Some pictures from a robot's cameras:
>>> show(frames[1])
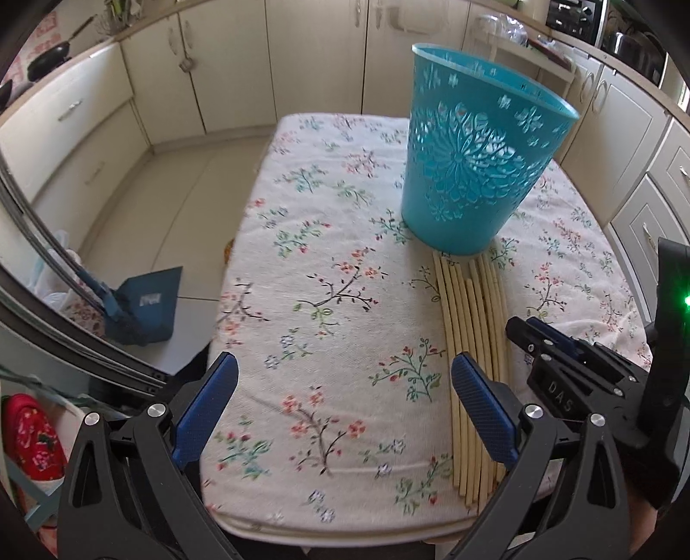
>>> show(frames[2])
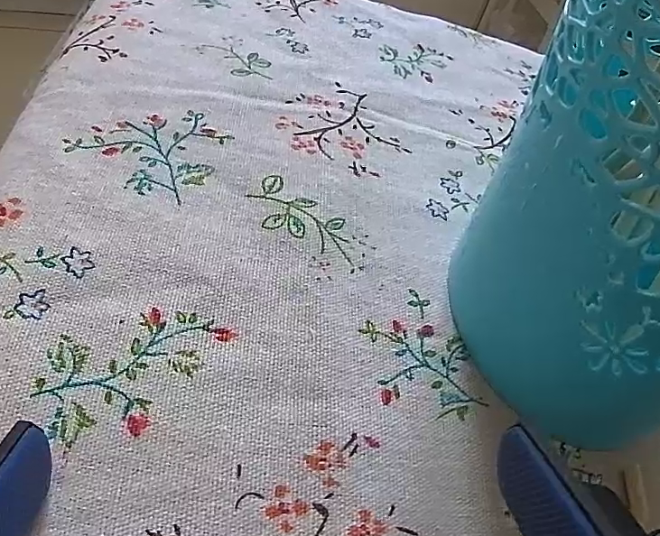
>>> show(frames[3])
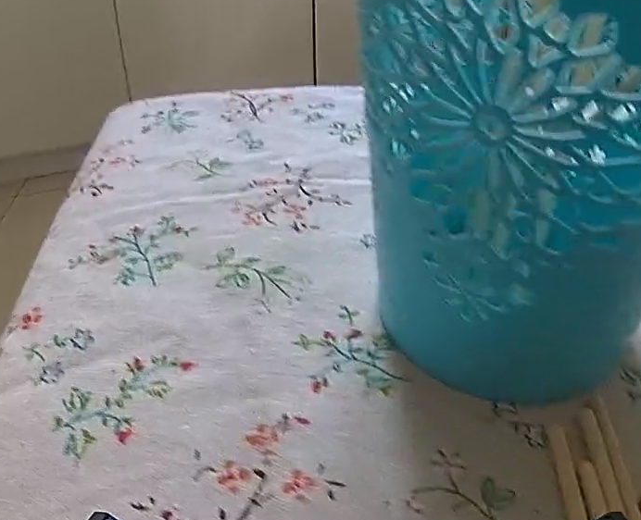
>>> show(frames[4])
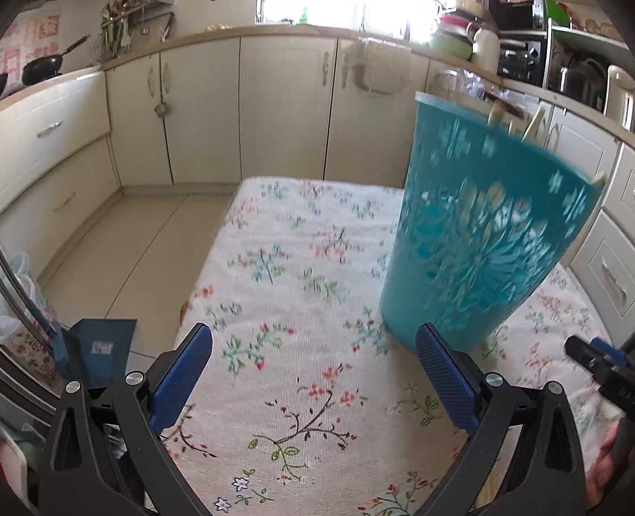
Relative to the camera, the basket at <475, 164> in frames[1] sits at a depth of 139 mm.
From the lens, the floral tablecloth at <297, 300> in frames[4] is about 194 mm away.
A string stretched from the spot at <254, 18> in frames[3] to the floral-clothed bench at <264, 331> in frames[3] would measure 925 mm.
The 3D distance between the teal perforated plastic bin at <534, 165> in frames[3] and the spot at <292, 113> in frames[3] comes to 242 mm.
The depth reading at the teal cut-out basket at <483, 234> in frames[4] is 93 mm.
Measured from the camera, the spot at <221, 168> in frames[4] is 1029 mm away.
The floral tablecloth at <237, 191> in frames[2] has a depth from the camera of 175 mm.
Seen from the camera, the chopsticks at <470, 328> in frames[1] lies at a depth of 185 mm.
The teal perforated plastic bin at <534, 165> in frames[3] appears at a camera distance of 119 mm.
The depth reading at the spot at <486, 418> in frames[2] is 151 mm.
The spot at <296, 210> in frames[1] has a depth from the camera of 242 mm.
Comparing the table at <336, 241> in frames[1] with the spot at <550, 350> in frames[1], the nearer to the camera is the spot at <550, 350> in frames[1].
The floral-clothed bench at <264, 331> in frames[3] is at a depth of 203 mm.
